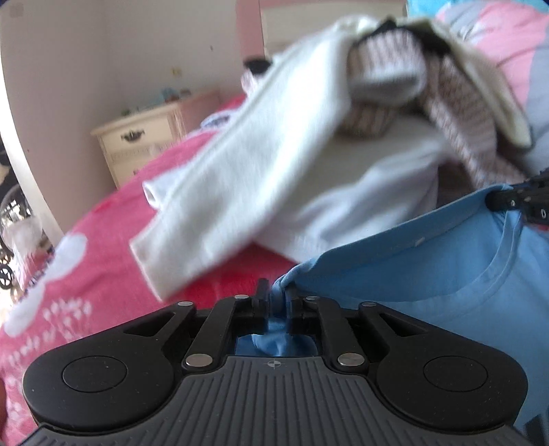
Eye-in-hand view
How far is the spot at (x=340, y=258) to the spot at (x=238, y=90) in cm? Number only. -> 126.6
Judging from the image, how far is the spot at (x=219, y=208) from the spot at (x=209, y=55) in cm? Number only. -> 125.6
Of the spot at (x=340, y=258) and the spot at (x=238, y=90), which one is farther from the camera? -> spot at (x=238, y=90)
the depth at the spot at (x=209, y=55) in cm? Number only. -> 107.8
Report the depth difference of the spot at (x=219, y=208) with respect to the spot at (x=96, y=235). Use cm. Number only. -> -7.7
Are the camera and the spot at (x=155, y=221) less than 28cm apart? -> Yes
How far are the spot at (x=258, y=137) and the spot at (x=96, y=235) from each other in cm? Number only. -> 26.0
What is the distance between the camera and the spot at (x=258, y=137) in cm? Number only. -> 23.1
